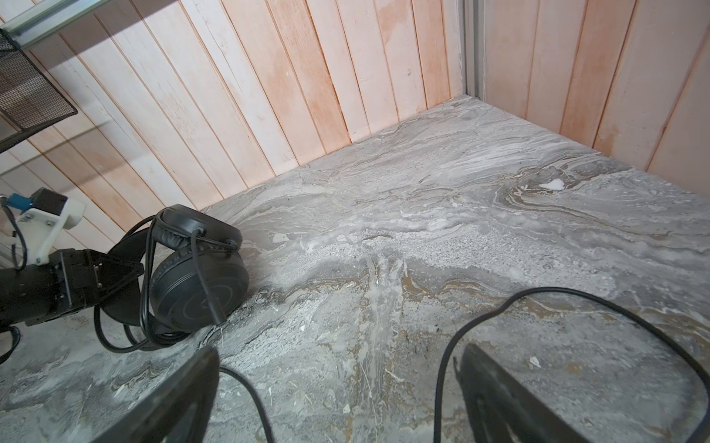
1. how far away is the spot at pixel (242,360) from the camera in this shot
approximately 26.3cm
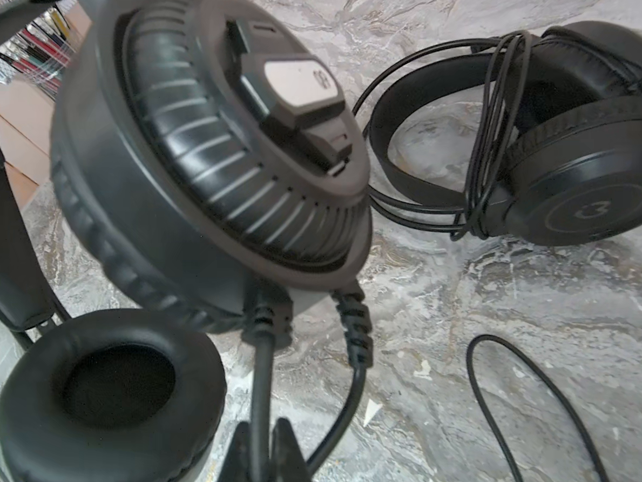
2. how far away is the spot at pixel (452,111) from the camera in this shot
approximately 38.8cm
